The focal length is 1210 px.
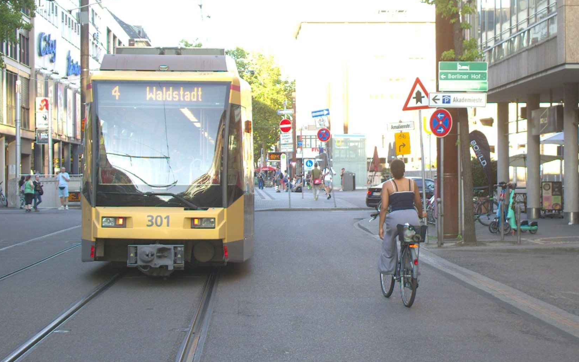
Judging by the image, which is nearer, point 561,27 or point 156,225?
point 156,225

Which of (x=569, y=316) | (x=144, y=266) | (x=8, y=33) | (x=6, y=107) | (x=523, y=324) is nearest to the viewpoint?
(x=523, y=324)

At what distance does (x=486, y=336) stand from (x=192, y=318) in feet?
10.4

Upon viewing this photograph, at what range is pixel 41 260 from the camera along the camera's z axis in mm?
21971

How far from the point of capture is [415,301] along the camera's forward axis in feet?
45.7

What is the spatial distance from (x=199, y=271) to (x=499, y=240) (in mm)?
10301

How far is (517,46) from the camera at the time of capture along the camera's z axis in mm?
37259

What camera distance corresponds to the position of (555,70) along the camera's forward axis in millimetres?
30059

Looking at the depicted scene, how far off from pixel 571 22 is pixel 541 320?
16.4 m

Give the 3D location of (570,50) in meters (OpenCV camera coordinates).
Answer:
(6.59, -3.04, 28.43)

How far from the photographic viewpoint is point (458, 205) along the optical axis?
1111 inches

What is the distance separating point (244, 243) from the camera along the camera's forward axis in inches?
657

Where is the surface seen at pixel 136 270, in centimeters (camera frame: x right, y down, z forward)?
(-198, 115, 1565)

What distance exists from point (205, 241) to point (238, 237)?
581mm

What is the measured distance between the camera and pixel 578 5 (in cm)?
2807

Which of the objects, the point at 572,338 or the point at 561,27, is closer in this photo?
the point at 572,338

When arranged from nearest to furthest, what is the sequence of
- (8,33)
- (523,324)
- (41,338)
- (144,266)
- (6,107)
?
(41,338) → (523,324) → (144,266) → (8,33) → (6,107)

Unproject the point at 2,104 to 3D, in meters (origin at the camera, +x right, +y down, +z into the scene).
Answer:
(-16.23, -4.29, 68.48)

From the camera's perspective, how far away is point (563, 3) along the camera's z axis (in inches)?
1203

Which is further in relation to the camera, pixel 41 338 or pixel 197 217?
pixel 197 217

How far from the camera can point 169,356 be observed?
1031 centimetres

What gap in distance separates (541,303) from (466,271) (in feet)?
16.3

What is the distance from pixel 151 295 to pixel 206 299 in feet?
3.15
